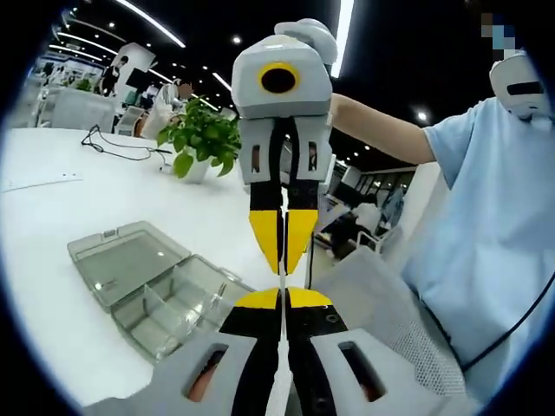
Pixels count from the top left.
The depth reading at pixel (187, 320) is 16.7 centimeters.
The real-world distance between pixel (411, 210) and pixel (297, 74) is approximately 265.7 centimeters.
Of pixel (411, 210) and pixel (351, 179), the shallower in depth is pixel (411, 210).
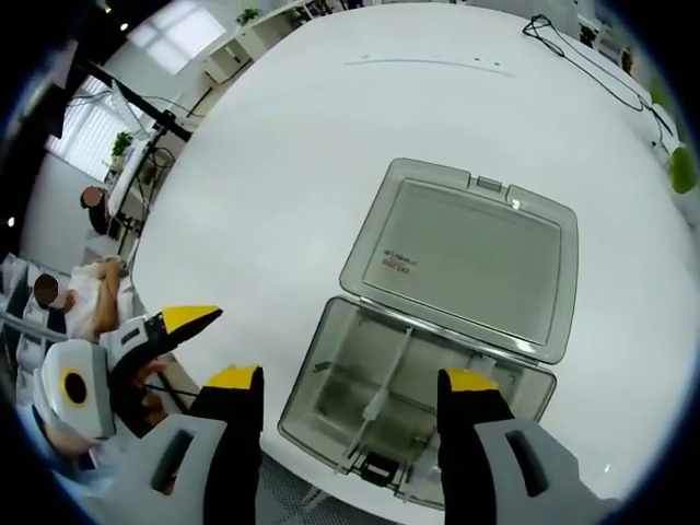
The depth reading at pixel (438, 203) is 15.9 centimeters.
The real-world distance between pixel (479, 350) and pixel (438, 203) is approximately 10.6 centimeters.
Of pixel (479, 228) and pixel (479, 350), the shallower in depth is pixel (479, 350).
